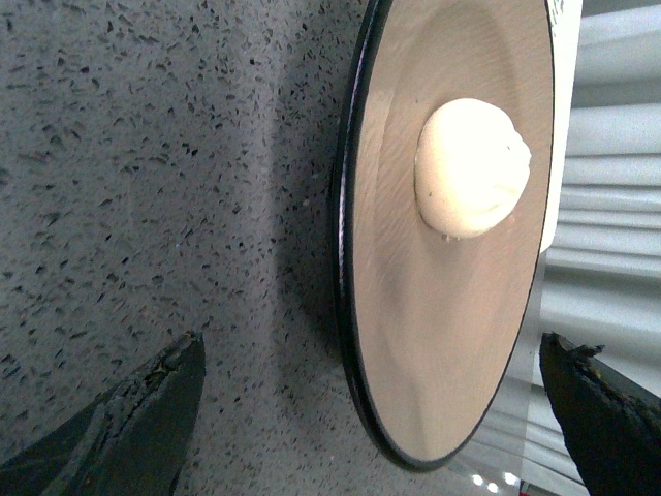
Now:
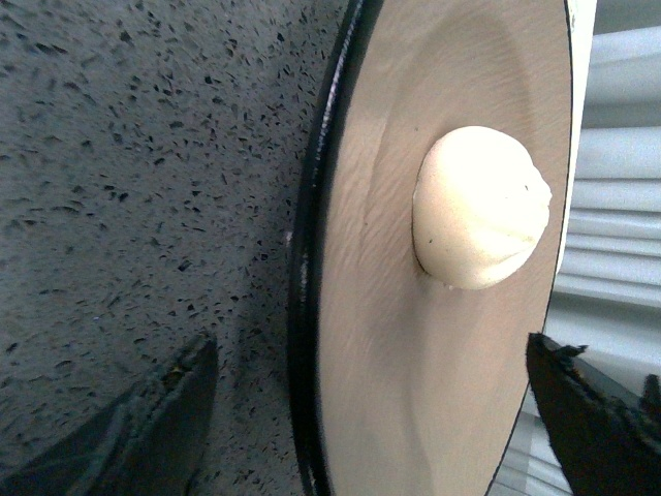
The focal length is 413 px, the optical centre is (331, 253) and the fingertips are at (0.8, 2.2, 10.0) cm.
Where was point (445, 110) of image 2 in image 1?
[441, 85]
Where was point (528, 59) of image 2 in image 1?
[512, 41]
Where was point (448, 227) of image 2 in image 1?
[444, 182]
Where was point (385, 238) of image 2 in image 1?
[393, 191]
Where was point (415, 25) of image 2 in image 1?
[416, 14]
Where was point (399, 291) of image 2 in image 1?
[404, 239]
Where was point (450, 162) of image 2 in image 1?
[445, 129]
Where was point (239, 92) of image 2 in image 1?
[274, 72]
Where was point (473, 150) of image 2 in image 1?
[465, 118]
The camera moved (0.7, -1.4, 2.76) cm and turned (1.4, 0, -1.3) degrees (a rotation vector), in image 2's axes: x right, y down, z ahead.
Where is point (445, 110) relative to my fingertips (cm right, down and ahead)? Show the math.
In image 1: (441, 85)
Lens distortion: small
With the camera's turn undone = (441, 85) rotated by (-1.4, 0, 1.3) degrees = (444, 99)
Parallax in y = 99 − 110 = -11 px
Pixels from centre = 99 − 253 = -154 px
Depth = (focal length × move down − pixels from centre × move ahead) ÷ parallax = (413 × (-1.4) − (-154) × 2.76) ÷ (-11) = (-578.2 − (-425.04)) ÷ (-11) = -153.16 ÷ (-11) = 13.9 cm
Right of the camera = (x − centre x) × depth ÷ focal length = (445 − 331) × 13.9 ÷ 413 = 3.8 cm
Down from the camera = (y − centre y) × depth ÷ focal length = (110 − 253) × 13.9 ÷ 413 = -4.8 cm
From the fingertips = (right, down, depth) − fingertips = (3.8, -4.8, 13.9) − (0.8, 2.2, 10.0) = (3.0, -7.0, 3.9) cm
Between the fingers? no
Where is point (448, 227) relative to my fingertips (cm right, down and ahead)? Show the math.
In image 1: (444, 182)
Lens distortion: small
With the camera's turn undone = (444, 182) rotated by (-1.4, 0, 1.3) degrees = (445, 195)
Parallax in y = 195 − 227 = -32 px
Pixels from centre = 195 − 253 = -58 px
Depth = (focal length × move down − pixels from centre × move ahead) ÷ parallax = (413 × (-1.4) − (-58) × 2.76) ÷ (-32) = (-578.2 − (-160.08)) ÷ (-32) = -418.12 ÷ (-32) = 13.1 cm
Right of the camera = (x − centre x) × depth ÷ focal length = (448 − 331) × 13.1 ÷ 413 = 3.7 cm
Down from the camera = (y − centre y) × depth ÷ focal length = (227 − 253) × 13.1 ÷ 413 = -0.8 cm
From the fingertips = (right, down, depth) − fingertips = (3.7, -0.8, 13.1) − (0.8, 2.2, 10.0) = (2.9, -3.0, 3.1) cm
Between the fingers? no
